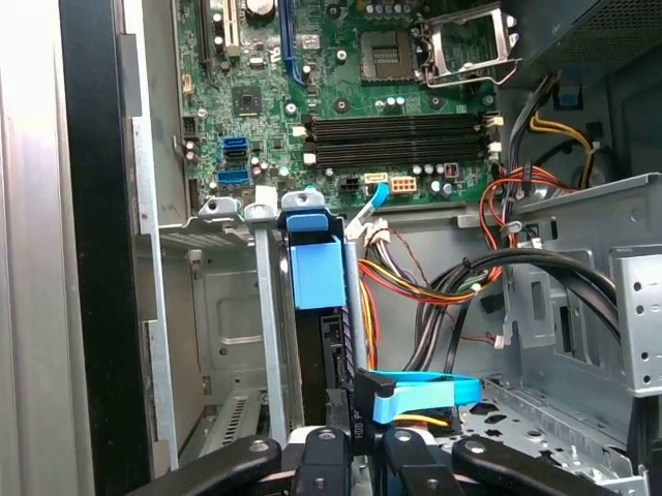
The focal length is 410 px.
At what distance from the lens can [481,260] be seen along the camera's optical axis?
0.899ft

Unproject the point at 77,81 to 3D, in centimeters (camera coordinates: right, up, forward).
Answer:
(-9.0, 6.1, 14.4)

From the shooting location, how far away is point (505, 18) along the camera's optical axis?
0.31 meters

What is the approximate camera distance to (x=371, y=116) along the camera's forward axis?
0.32 metres

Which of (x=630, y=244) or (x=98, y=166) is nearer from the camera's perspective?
(x=98, y=166)

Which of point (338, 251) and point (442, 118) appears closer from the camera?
point (338, 251)

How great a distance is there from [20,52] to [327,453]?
0.37 m

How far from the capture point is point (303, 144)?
29.7cm

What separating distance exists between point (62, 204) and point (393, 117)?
0.26 meters

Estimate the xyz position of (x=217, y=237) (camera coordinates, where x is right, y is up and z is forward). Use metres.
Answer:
(-0.064, 0.009, 0.232)

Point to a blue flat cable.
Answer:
(425, 393)

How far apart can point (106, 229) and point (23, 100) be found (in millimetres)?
252

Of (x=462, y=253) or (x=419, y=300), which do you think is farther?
(x=462, y=253)

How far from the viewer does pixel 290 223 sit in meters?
0.16

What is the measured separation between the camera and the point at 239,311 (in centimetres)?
31.7

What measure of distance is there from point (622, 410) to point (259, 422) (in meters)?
0.21

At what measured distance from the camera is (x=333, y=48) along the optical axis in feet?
1.05

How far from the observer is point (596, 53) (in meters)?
0.29
